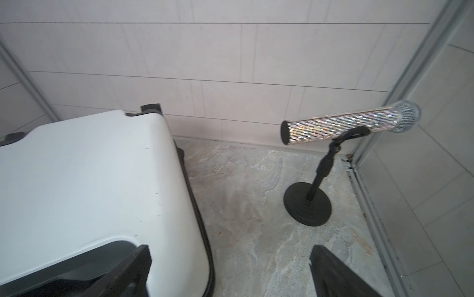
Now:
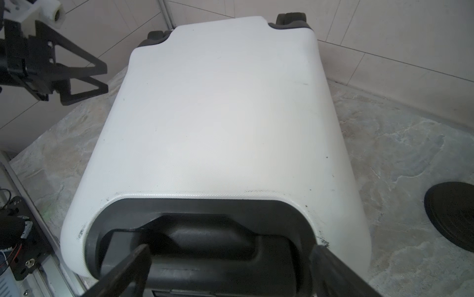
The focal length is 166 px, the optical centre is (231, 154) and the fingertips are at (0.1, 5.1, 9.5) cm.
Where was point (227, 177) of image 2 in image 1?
[65, 241]
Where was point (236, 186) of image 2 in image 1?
[72, 246]
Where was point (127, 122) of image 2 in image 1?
out of view
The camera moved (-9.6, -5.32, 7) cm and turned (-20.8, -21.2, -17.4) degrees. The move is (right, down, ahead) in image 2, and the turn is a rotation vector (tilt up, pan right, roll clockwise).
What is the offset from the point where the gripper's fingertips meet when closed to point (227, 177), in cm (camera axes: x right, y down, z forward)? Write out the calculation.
Same point in image 1: (65, 241)
Lens distortion: small
Corrected for the turn = (65, 241) rotated by (20.8, 21.2, 17.4) degrees = (158, 133)
Parallax in x = 158 - 227 = -69 px
Pixels from centre = 158 - 231 = -73 px
Depth = (focal length * move right - pixels from centre * move ahead) / parallax = (166 * (-9.6) - (-73) * 7) / (-69) = (-1593.6 - (-511)) / (-69) = -1082.6 / (-69) = 15.7 cm
Right of the camera: about -0.4 cm
Down from the camera: about 2.0 cm
From the fingertips = (right, down, depth) - fingertips = (-0.4, 2.0, 15.7) - (0.1, 5.1, 9.5) = (-0.5, -3.1, 6.2) cm
Would the fingertips close on that exact spot? no
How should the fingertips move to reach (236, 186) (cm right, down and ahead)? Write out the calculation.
Same point in image 1: (72, 246)
Lens distortion: small
Corrected for the turn = (72, 246) rotated by (20.8, 21.2, 17.4) degrees = (162, 138)
Parallax in x = 162 - 236 = -74 px
Pixels from centre = 162 - 231 = -69 px
Depth = (focal length * move right - pixels from centre * move ahead) / parallax = (166 * (-9.6) - (-69) * 7) / (-74) = (-1593.6 - (-483)) / (-74) = -1110.6 / (-74) = 15.0 cm
Right of the camera: about 0.4 cm
Down from the camera: about 2.7 cm
From the fingertips = (right, down, depth) - fingertips = (0.4, 2.7, 15.0) - (0.1, 5.1, 9.5) = (0.3, -2.4, 5.5) cm
Would the fingertips close on that exact spot? no
